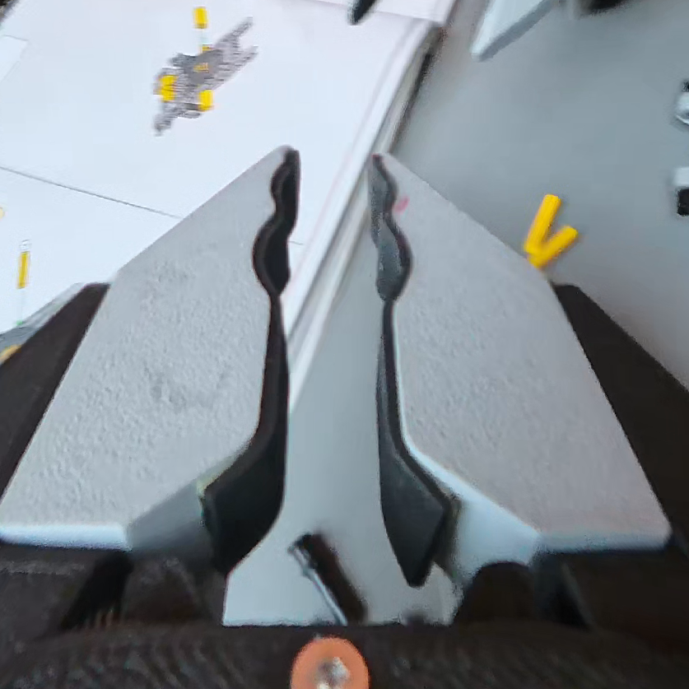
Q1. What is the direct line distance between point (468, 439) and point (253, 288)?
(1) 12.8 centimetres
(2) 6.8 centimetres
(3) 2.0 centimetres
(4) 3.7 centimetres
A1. (4) 3.7 centimetres

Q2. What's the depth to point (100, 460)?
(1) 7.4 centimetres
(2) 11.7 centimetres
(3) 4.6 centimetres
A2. (1) 7.4 centimetres

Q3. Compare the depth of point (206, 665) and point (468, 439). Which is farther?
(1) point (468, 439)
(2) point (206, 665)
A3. (1) point (468, 439)

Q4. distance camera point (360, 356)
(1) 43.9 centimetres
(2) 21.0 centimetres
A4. (2) 21.0 centimetres

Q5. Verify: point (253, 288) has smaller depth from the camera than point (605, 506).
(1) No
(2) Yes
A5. (1) No

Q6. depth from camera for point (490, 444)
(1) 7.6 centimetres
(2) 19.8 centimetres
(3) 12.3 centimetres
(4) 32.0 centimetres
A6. (1) 7.6 centimetres

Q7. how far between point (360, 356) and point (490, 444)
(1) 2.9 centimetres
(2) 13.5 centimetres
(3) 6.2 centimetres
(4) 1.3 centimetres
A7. (2) 13.5 centimetres

